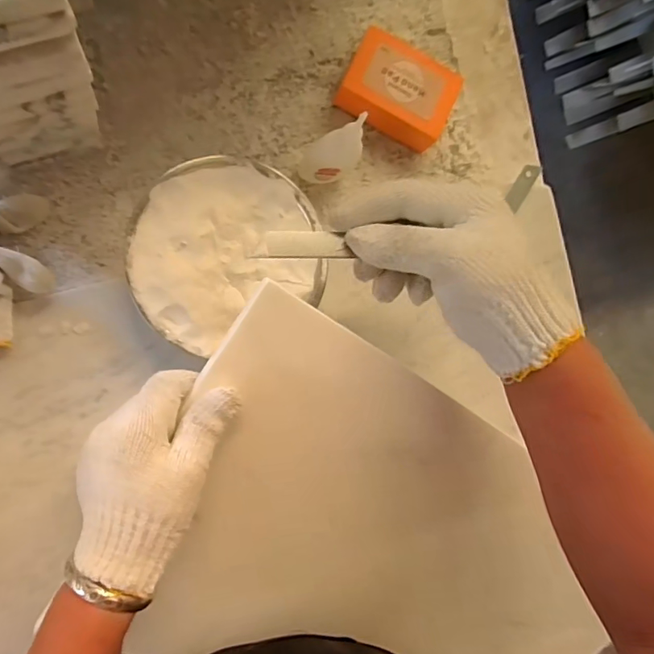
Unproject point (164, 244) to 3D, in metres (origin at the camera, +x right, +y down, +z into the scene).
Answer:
(-0.121, -0.059, 0.334)

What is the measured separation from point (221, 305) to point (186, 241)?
54 mm

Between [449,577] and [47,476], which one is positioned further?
[449,577]

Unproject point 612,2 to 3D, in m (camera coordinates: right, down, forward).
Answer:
(0.639, -0.742, 1.268)

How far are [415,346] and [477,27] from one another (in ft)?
1.015

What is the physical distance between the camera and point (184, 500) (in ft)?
0.830

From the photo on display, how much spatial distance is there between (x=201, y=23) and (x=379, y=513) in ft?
1.436

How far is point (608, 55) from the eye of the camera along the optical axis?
1408 mm

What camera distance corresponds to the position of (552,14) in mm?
1374

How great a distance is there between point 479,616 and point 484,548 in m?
0.092

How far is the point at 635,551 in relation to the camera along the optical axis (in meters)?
0.296

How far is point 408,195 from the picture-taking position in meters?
0.295

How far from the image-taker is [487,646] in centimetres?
50.5

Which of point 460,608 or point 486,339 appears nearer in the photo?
point 486,339

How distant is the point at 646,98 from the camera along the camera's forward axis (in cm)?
131.6

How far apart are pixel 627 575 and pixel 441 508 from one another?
139mm

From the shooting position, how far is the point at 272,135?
16.40 inches

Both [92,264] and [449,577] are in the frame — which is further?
[449,577]

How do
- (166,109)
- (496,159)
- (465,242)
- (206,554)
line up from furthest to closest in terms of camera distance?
(496,159), (166,109), (206,554), (465,242)

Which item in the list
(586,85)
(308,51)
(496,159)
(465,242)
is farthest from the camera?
(586,85)

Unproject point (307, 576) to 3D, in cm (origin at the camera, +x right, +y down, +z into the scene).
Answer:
(-1.9, 21.6, 39.5)

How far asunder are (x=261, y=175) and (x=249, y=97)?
0.096m

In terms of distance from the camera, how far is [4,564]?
0.326m
